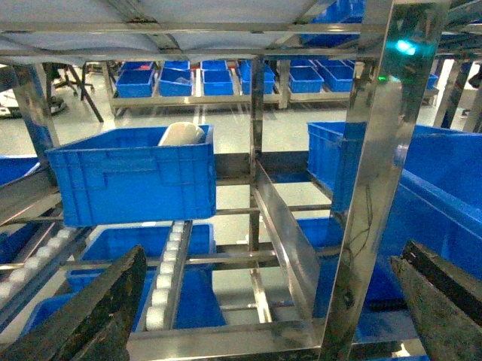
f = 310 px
**need to line up on the roller track at (x=169, y=271), how much each way
[inches] Just the number. Count left and down as positive.**
+5.4, +12.0

**What's the remaining forward stroke to the roller track at (x=169, y=271)? [inches] Just the number.**
11.4

